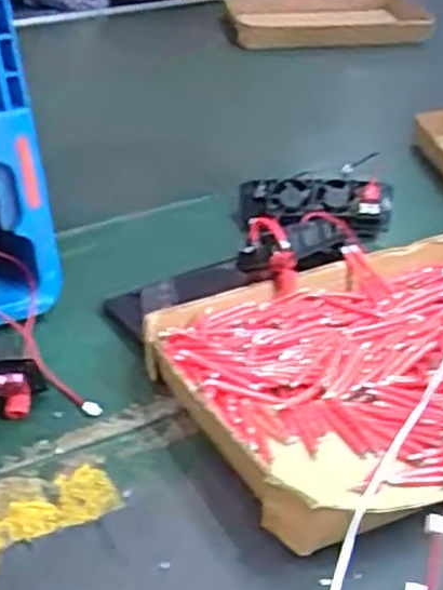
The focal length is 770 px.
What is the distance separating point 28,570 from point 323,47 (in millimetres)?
1051

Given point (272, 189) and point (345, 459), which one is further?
point (272, 189)

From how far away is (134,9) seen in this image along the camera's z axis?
1.468 metres

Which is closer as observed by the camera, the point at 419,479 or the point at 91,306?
the point at 419,479

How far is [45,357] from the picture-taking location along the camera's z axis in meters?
0.571

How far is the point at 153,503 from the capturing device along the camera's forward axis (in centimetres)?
44.0

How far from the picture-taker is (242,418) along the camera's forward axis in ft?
1.583

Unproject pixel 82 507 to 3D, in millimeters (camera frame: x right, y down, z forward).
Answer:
(-83, 126, 442)

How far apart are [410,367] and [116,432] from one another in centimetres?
20.2

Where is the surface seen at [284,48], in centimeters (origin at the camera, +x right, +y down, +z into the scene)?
(10.0, -38.5, 128.3)

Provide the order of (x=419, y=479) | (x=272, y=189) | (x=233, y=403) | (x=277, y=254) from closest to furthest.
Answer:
1. (x=419, y=479)
2. (x=233, y=403)
3. (x=277, y=254)
4. (x=272, y=189)

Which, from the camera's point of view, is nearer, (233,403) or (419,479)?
(419,479)

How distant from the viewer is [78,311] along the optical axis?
62.7cm

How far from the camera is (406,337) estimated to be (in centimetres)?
54.5

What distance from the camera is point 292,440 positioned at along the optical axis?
47.1 centimetres

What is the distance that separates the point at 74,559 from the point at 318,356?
220mm

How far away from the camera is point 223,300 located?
0.574 meters

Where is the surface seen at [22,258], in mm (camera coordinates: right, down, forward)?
(-157, -27, 612)

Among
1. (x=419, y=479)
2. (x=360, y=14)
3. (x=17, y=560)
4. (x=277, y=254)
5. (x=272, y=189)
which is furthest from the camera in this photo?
(x=360, y=14)

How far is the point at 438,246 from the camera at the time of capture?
0.647 meters

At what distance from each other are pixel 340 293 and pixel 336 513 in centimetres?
25.2

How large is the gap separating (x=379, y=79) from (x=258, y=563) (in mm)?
1041

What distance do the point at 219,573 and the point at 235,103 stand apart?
1152mm
